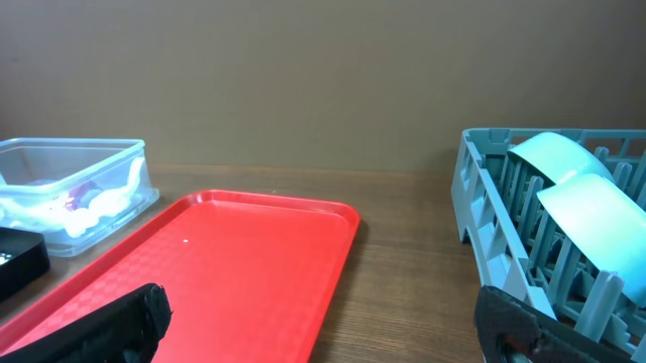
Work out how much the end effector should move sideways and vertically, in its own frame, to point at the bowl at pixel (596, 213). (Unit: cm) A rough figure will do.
Move 22 cm to the right and 6 cm down.

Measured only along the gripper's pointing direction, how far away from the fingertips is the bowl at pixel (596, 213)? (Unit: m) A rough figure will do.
About 0.15 m, forward only.

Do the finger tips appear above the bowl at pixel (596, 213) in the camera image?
No.

